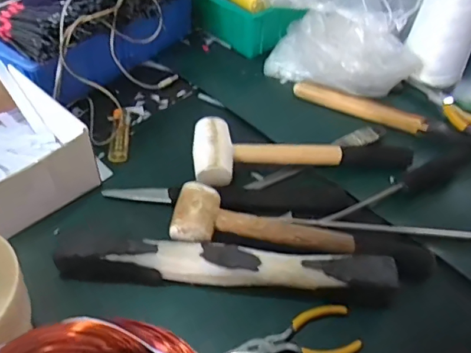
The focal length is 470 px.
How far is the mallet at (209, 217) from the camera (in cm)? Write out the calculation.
Endpoints: (170, 223), (354, 238)
True size ~ 18.7 cm
Size in pixels = sqrt((354 - 170)**2 + (238 - 223)**2) = 185 px
Distance from the camera = focal length * true size / size in pixels = 470 * 18.7 / 185 = 47.5 cm
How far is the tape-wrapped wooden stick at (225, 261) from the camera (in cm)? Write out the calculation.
Endpoints: (52, 255), (399, 281)
True size ~ 32.9 cm
Size in pixels = sqrt((399 - 52)**2 + (281 - 255)**2) = 348 px
Distance from the camera = focal length * true size / size in pixels = 470 * 32.9 / 348 = 44.4 cm
